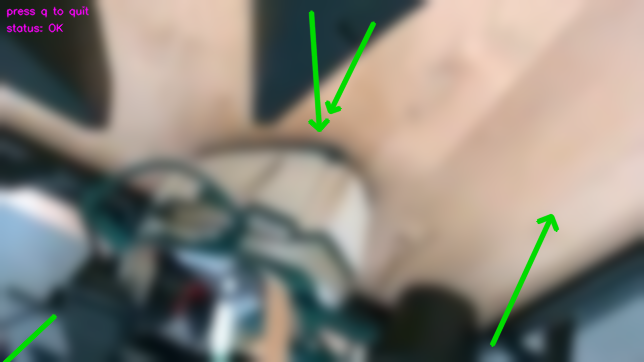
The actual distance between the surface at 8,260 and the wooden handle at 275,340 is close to 3.040 m.
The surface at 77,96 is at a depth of 0.086 m.
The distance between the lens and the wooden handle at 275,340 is 0.396 m.
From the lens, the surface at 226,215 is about 0.446 m away.
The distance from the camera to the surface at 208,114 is 0.528 m.
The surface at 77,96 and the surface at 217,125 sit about 0.453 m from each other.
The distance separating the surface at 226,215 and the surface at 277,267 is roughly 0.060 m.
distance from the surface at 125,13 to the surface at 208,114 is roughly 0.110 m
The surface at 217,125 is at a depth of 0.534 m.
